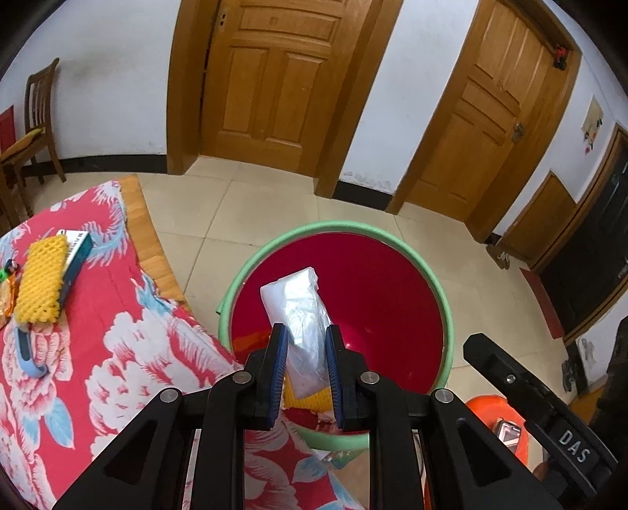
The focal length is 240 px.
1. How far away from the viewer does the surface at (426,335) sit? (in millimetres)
258 mm.
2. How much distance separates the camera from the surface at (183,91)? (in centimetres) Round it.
85 cm.
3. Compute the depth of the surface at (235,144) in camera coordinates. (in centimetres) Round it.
131 cm.
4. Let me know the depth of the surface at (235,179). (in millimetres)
1265 mm.
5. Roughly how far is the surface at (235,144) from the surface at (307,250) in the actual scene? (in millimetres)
1333 mm.
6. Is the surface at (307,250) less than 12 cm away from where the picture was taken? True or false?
False.
